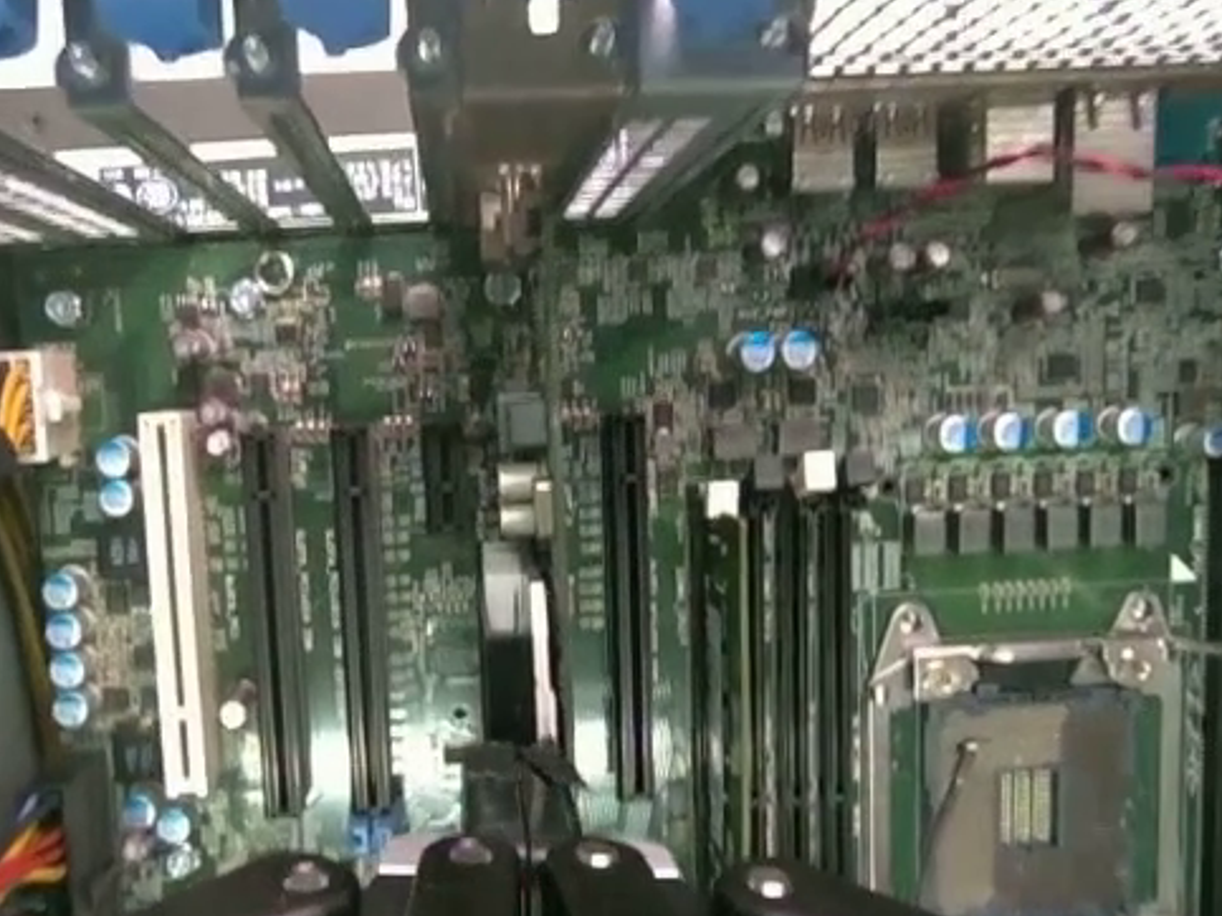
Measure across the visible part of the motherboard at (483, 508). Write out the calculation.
Physical size ≈ 27.4 cm
Endpoints: (39, 493), (1204, 533)
Apparent size = sqrt((1204 - 39)^2 + (533 - 493)^2) = 1166 px
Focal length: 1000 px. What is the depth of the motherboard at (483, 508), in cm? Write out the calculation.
Distance from the camera = focal length * physical size / apparent size = 1000 * 27.4 / 1166 = 23.5 cm
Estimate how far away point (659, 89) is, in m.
0.119
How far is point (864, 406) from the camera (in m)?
0.230
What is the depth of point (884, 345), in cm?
23.0
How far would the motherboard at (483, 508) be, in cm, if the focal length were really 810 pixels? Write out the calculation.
Distance from the camera = focal length * physical size / apparent size = 810 * 27.4 / 1166 = 19.0 cm
